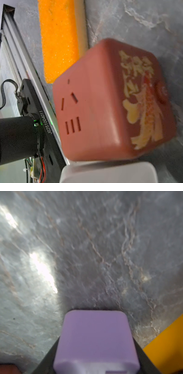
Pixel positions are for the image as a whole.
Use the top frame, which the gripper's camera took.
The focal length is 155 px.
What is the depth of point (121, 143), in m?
0.068
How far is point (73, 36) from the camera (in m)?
0.149
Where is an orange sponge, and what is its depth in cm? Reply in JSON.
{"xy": [60, 26], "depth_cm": 16.1}
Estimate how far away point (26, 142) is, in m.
0.218
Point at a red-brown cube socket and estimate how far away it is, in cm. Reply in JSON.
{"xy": [110, 103], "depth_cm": 7.0}
